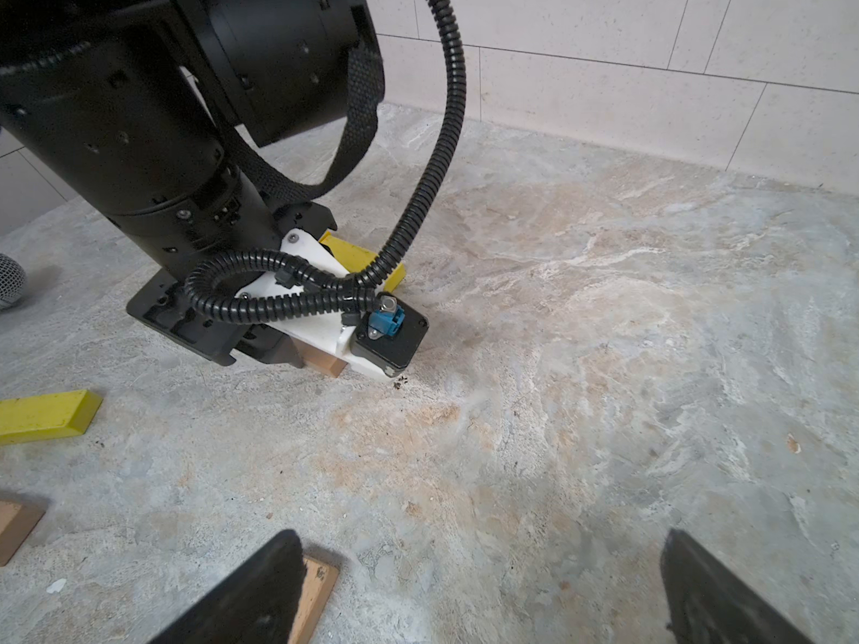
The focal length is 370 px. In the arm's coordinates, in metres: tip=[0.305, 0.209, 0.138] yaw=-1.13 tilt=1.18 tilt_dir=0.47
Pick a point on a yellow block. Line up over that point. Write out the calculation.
Yellow block: at (50, 415)
Going straight down, the gripper lands at: (491, 611)
Offset right in the picture ≈ -0.311 m
Offset up in the picture ≈ 0.103 m
Picture right, in the arm's axes = (cos(yaw), sin(yaw)) = (cos(-1.13), sin(-1.13)) = (0.427, -0.904)
Picture up, in the arm's axes = (-sin(yaw), cos(yaw)) = (0.904, 0.427)
Move = offset right * picture right + offset up * picture up = -0.311 * (0.427, -0.904) + 0.103 * (0.904, 0.427) = (-0.040, 0.325) m
Target = tip + move = (0.305, 0.209) + (-0.040, 0.325) = (0.265, 0.534) m
Length of the move = sqrt((-0.040)^2 + 0.325^2) = 0.327 m
Lined up before moving (within 0.02 m)? 0.327 >= 0.02, so no
